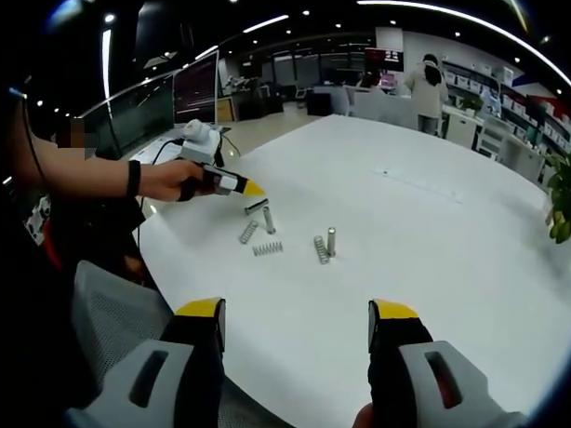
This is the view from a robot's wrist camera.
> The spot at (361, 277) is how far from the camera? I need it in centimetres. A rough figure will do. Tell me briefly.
Along the camera's viewing axis, the spot at (361, 277) is 28 cm out.
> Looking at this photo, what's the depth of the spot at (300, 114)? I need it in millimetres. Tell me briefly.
The spot at (300, 114) appears at a camera distance of 4405 mm.
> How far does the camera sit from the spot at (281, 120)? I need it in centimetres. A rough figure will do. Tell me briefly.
Looking through the camera, the spot at (281, 120) is about 416 cm away.
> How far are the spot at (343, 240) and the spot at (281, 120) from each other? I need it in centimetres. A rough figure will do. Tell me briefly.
The distance from the spot at (343, 240) to the spot at (281, 120) is 441 cm.
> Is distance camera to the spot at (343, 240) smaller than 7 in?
No.
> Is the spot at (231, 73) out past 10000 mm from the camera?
No.
